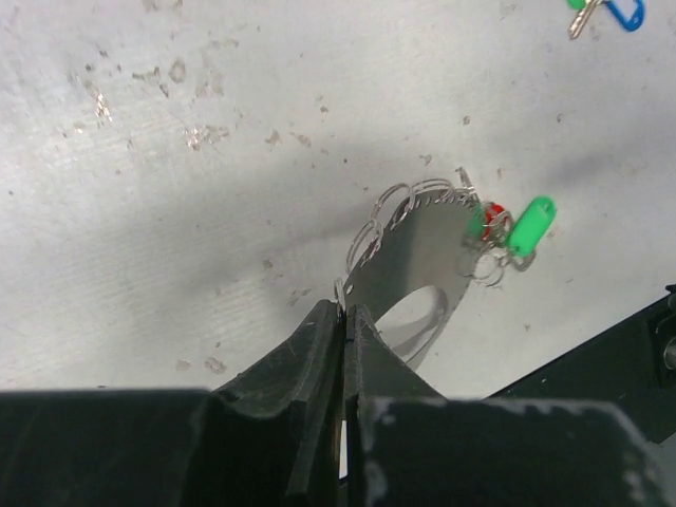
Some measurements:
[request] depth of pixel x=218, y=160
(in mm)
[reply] 240mm.
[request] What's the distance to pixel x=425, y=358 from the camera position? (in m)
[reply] 0.303m.
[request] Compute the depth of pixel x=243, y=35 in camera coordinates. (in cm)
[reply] 23.5cm.
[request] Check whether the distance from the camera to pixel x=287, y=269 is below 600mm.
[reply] Yes.
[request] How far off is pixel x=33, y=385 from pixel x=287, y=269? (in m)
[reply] 0.137m.
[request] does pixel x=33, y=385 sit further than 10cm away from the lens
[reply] Yes.
